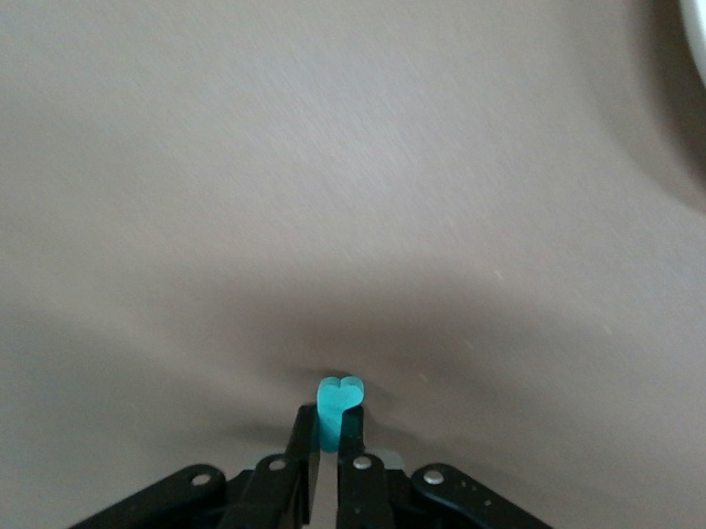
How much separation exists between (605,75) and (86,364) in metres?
0.22

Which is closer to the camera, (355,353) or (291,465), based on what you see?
(291,465)

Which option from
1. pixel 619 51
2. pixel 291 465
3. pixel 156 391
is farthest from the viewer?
pixel 156 391

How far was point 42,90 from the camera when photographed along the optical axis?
0.506ft

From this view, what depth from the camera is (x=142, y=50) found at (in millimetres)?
151

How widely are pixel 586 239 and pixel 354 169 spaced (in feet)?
0.28

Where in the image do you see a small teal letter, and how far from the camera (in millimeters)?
(339, 399), 149 millimeters

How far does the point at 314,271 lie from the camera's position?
156 mm

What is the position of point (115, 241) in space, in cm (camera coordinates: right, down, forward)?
(-9.0, -1.0, 15.9)

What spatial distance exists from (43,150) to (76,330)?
6.8 cm

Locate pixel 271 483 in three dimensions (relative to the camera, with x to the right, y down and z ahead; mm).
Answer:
(-21, 54, 108)

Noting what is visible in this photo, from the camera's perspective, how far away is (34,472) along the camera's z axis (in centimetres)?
17.0

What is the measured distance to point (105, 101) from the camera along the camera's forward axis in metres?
0.15

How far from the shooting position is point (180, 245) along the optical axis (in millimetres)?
158

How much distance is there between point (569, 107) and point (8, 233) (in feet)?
0.69

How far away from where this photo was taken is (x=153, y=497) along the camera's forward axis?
102mm

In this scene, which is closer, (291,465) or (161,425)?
(291,465)

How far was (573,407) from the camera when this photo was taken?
157mm
